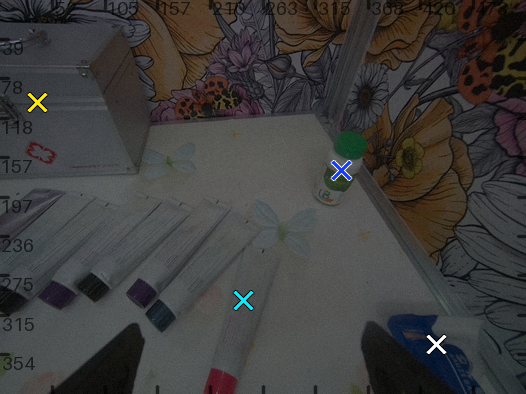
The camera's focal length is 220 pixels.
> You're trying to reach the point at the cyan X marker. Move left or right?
From what I can see, left.
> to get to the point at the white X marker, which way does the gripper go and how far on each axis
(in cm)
Move the gripper 20.5 centimeters to the right, 15.6 centimeters down and 9.4 centimeters forward.
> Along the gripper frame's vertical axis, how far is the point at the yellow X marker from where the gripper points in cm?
A correction of 6.8 centimeters up.
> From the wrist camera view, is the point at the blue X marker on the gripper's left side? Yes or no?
no
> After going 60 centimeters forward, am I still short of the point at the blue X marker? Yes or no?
no
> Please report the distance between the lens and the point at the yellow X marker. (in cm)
Roughly 29.5 centimeters.
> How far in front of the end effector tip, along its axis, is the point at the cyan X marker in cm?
About 13.2 centimeters, forward only.
